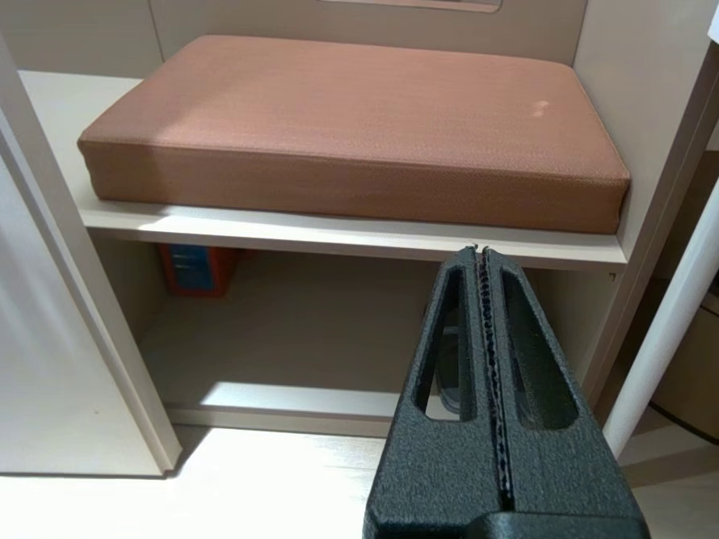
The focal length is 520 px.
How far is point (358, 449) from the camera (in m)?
0.897
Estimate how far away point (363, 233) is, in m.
0.661
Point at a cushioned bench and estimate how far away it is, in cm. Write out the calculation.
Location: (352, 129)
Endpoints: (103, 113), (615, 149)
Size in pixels = √((615 - 103)² + (149 - 113)²) = 513 px
True size ≈ 66.0 cm
Depth = focal length · true size / size in pixels = 520 · 66.0 / 513 = 66.9 cm
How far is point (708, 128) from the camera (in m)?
0.528
